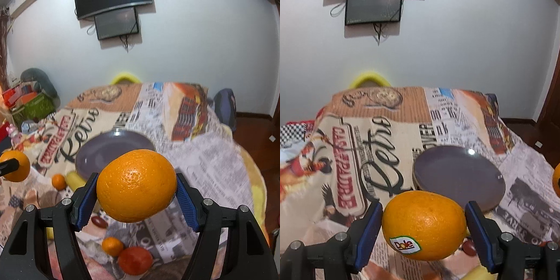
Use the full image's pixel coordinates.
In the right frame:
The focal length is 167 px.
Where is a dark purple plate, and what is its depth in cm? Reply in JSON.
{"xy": [458, 178], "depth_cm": 33.8}
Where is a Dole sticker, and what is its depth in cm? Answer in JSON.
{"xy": [405, 245], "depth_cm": 9.4}
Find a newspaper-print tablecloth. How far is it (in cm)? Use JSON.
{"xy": [369, 137], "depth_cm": 40.3}
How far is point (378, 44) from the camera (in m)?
0.978
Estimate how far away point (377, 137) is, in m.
0.398
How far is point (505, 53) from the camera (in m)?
1.237
